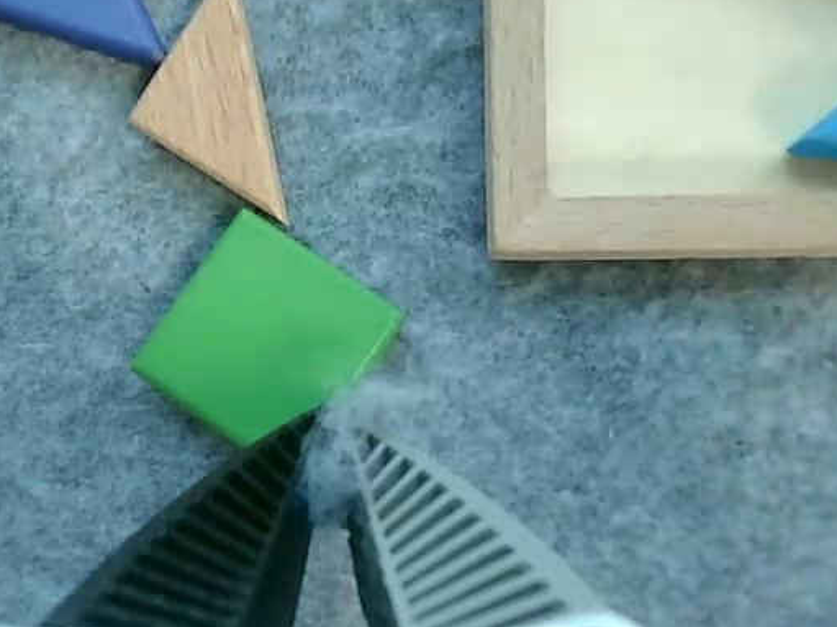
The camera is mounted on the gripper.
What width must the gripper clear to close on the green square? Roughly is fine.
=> About 0.03 m.
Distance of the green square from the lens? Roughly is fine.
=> About 0.13 m.
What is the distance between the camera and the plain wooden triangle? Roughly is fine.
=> 0.13 m or so.
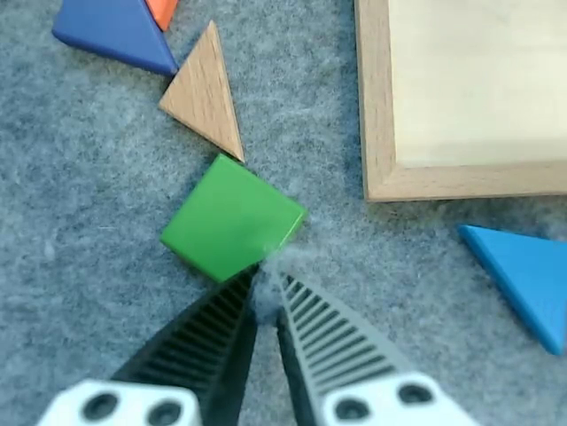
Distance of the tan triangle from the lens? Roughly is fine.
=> About 0.13 m.
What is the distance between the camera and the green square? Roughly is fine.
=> 0.13 m or so.
